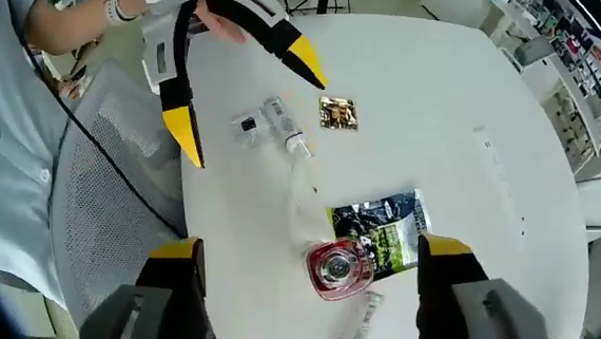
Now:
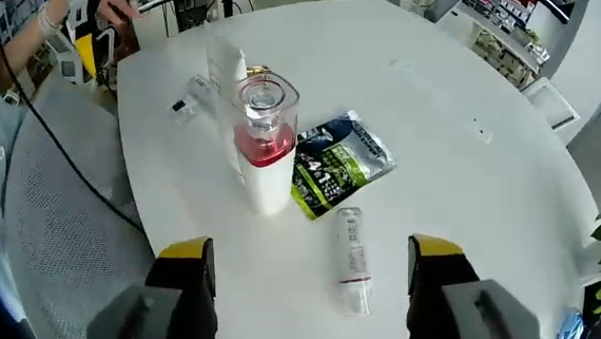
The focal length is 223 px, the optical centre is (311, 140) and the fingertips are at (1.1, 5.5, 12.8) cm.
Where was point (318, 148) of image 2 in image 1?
[374, 223]
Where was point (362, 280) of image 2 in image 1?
out of view
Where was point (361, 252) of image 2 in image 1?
[366, 331]
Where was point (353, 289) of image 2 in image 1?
out of view
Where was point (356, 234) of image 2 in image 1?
[370, 317]
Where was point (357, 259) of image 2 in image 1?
[362, 335]
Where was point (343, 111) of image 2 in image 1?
[411, 187]
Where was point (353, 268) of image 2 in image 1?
out of view
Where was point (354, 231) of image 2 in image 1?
[370, 315]
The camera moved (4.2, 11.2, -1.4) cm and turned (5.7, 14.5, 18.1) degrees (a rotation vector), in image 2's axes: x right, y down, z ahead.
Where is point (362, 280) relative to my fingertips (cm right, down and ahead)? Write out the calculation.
Same point in image 1: out of view, so can't triangulate
Depth ~ 18.1 cm
Right of the camera ~ 4.9 cm
Down from the camera ~ 13.6 cm
Offset = (right, down, depth) - fingertips = (4.9, 13.6, 18.1) - (1.1, 5.5, 12.8) = (3.8, 8.1, 5.3) cm
Is that point where the fingertips would close? no
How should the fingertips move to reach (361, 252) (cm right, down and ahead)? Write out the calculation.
Same point in image 1: (366, 331)
Lens distortion: too large to triangulate
Depth ~ 19.8 cm
Right of the camera ~ 4.9 cm
Down from the camera ~ 11.2 cm
Offset = (right, down, depth) - fingertips = (4.9, 11.2, 19.8) - (1.1, 5.5, 12.8) = (3.8, 5.7, 7.0) cm
Is that point where the fingertips would close? no
